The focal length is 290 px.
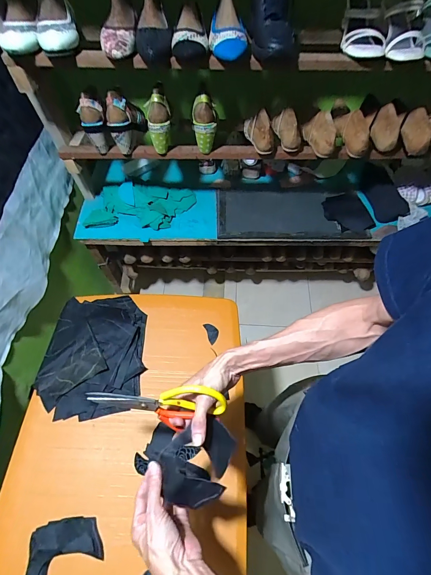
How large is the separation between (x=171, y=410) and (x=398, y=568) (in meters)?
0.344

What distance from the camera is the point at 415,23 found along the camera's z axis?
721mm

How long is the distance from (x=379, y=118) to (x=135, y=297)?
88.7cm

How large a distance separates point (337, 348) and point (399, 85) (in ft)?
3.573

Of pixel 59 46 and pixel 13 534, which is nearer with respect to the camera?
pixel 13 534

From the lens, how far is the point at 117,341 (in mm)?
719

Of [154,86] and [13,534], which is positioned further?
[154,86]

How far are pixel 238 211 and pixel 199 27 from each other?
0.536 meters

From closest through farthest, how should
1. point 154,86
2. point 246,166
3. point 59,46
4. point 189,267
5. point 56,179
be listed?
point 59,46 < point 154,86 < point 56,179 < point 246,166 < point 189,267

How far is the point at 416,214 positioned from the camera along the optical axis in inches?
42.76

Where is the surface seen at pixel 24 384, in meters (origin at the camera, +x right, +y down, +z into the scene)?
(-0.582, 0.295, 0.890)

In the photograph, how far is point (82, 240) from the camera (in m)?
1.067

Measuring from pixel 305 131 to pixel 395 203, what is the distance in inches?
18.36

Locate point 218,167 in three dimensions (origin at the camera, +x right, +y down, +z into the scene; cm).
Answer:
(1.2, -49.6, 120.7)

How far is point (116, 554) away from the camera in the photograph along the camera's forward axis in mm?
536

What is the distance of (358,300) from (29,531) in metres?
0.725

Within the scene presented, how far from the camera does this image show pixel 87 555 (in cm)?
53.7

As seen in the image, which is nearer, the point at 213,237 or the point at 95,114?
the point at 95,114

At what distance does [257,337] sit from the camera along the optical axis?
1.484 meters

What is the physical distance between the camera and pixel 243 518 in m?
0.557

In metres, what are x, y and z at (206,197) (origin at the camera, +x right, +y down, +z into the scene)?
(-0.036, -0.352, 1.141)

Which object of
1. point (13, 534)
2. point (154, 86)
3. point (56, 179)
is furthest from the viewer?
point (56, 179)

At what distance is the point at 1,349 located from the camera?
809 mm
